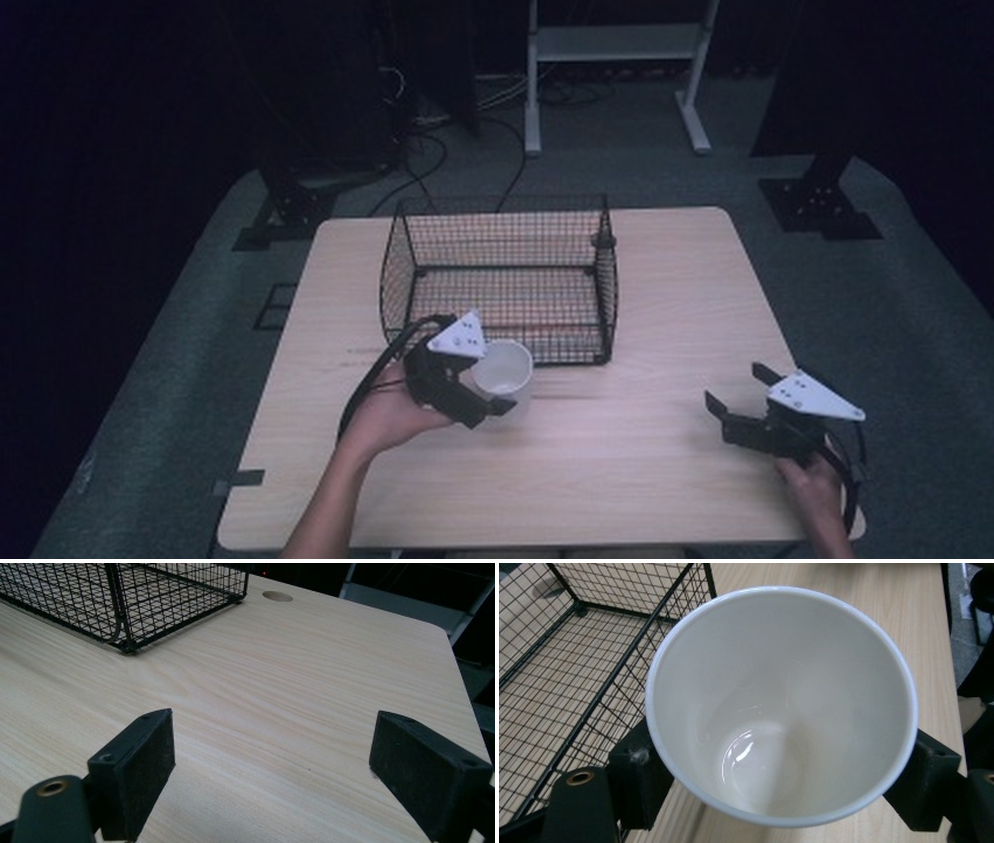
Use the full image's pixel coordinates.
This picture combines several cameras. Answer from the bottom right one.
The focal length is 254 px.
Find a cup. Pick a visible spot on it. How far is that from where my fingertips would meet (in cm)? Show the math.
Where the fingertips would meet: pixel (769, 717), depth ≈ 11.2 cm
Cup: pixel (779, 703), depth ≈ 11.7 cm
Ahead = object depth - fingertip depth = 11.7 - 11.2 = 0.5 cm
Right of the fingertips ≈ 0.5 cm
Down from the fingertips ≈ -0.6 cm
Total distance = sqrt(ahead^2 + right^2 + down^2) = sqrt(0.5^2 + 0.5^2 + (-0.6)^2) = 0.9 cm
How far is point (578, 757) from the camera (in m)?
0.224
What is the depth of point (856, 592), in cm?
31.7
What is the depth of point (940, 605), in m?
0.298
